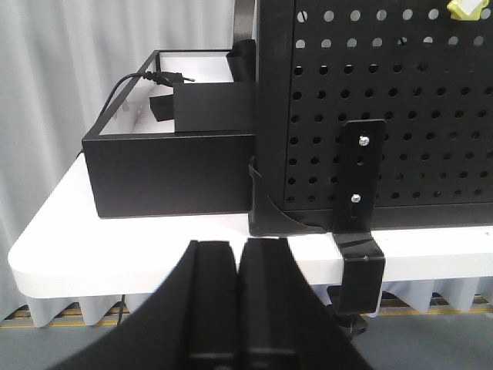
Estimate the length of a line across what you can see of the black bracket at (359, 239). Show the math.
Physical span ~ 14.7 cm
Edges: (353, 313), (369, 119)
Span in the image = sqrt((369 - 353)**2 + (313 - 119)**2) = 195 px
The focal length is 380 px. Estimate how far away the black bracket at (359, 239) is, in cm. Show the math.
Distance from the camera = focal length * physical span / span in the image = 380 * 14.7 / 195 = 28.6 cm
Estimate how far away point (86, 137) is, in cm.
29.0
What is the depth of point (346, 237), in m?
0.289
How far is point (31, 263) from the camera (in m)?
0.274
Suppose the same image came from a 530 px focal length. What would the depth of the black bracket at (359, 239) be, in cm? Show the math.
Distance from the camera = focal length * physical span / span in the image = 530 * 14.7 / 195 = 40.0 cm
